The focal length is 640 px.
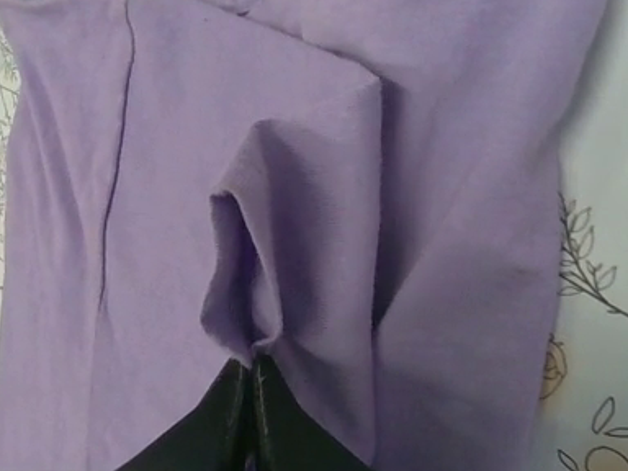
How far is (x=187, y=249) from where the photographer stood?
199 mm

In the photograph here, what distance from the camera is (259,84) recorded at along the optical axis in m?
0.18

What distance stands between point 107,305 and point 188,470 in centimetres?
15.3

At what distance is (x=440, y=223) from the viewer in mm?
141

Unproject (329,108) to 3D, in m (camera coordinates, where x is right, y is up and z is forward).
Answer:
(0.003, 0.029, 0.150)

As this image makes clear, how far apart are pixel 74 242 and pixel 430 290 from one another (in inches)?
5.95

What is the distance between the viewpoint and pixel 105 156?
8.90 inches

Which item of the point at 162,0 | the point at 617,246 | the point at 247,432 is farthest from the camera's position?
the point at 162,0

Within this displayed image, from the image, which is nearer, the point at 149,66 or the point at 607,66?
the point at 607,66

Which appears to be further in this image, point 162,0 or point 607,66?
point 162,0

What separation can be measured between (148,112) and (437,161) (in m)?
0.11

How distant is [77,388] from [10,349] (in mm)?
59

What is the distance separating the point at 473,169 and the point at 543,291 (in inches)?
1.13

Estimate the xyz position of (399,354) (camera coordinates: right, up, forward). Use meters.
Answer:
(0.019, -0.027, 0.145)

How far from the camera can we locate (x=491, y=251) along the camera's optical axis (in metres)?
0.14

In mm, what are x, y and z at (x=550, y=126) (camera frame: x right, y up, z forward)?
(46, 21, 132)

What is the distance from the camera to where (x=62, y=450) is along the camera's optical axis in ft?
0.77

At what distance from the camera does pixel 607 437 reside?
126 millimetres

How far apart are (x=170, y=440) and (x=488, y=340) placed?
7.4 centimetres

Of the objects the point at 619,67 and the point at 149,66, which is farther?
the point at 149,66

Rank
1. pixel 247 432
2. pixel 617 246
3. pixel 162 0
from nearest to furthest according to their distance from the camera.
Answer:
1. pixel 247 432
2. pixel 617 246
3. pixel 162 0

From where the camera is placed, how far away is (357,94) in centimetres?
14.6

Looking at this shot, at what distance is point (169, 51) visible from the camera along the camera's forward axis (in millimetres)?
208
